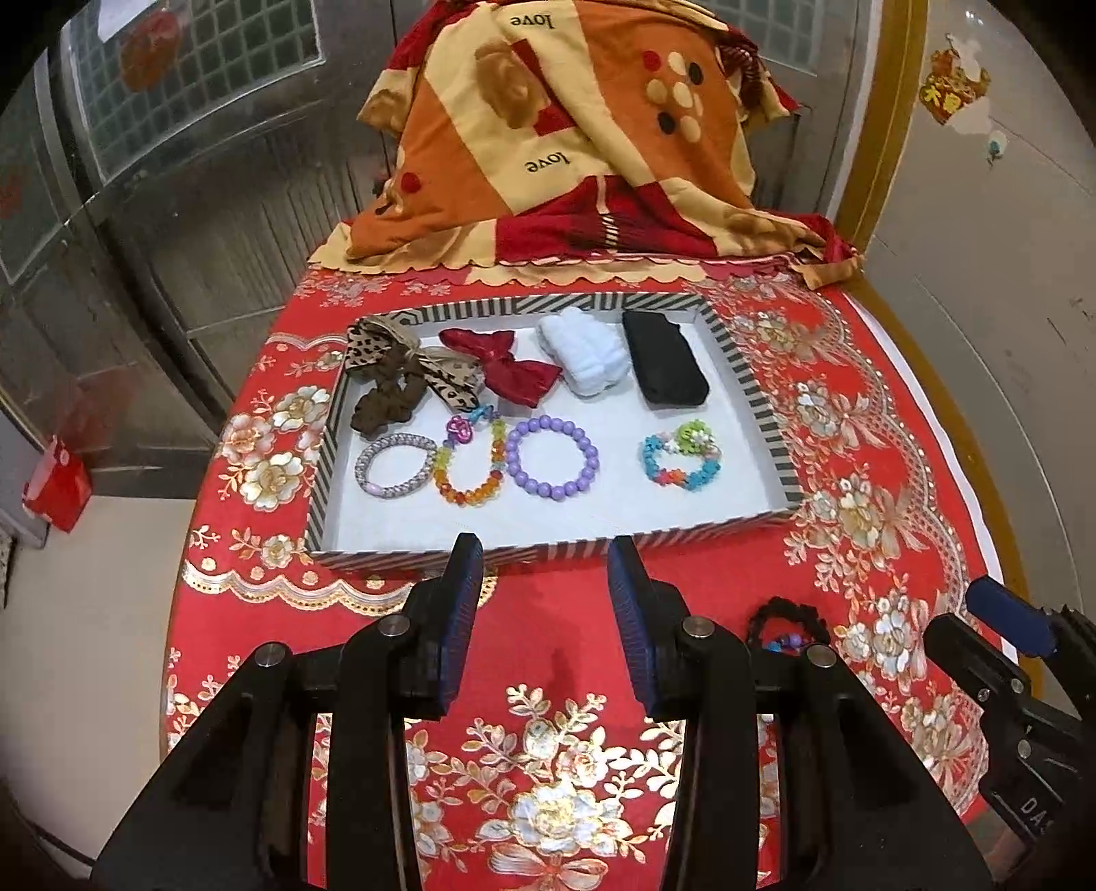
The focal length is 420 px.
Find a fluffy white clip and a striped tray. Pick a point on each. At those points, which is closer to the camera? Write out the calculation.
Fluffy white clip: pixel (591, 354), depth ~ 32.2 cm
Striped tray: pixel (770, 462), depth ~ 28.4 cm
Compare the depths: 28.4 < 32.2
Closer: striped tray
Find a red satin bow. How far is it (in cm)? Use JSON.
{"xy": [522, 382], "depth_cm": 31.5}
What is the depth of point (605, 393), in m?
0.343
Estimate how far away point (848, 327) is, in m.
0.411
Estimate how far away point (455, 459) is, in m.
0.307
